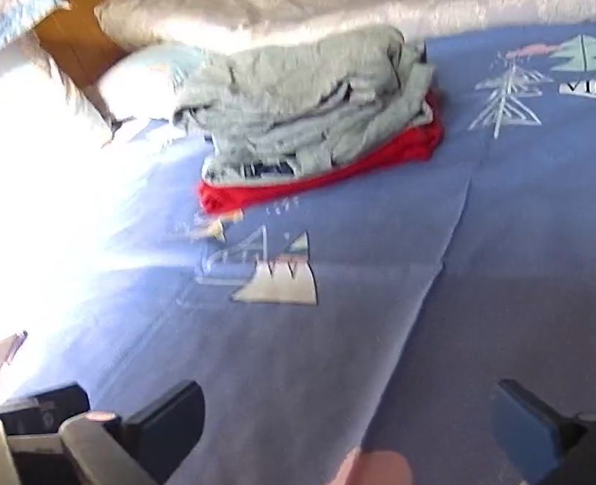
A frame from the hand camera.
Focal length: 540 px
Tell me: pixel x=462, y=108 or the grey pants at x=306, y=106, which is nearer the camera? the grey pants at x=306, y=106
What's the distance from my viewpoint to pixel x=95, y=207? 797 millimetres
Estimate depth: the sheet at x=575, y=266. 358 millimetres
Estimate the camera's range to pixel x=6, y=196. 857 millimetres
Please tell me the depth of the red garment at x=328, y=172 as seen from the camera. 575 millimetres
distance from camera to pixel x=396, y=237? 467 millimetres
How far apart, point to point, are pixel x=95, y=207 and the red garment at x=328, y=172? 408 millimetres
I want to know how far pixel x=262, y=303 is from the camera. 461 millimetres
